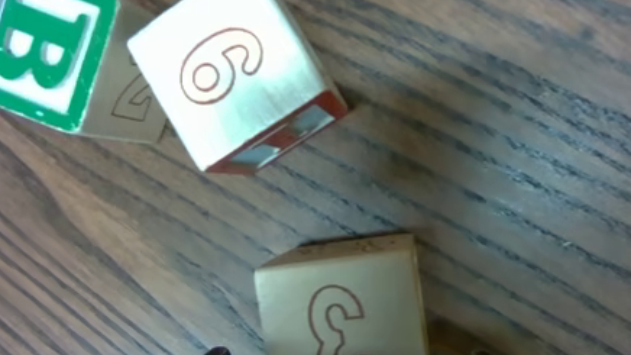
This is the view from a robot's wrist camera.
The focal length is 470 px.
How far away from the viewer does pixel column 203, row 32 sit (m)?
approx. 0.091 metres
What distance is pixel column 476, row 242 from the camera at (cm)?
approx. 10.8 centimetres
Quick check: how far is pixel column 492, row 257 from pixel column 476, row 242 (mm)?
approx. 5 millimetres
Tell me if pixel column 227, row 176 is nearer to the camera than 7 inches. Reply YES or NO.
YES
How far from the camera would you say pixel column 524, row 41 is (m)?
approx. 0.107 metres
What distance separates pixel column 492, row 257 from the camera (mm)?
approx. 108 millimetres
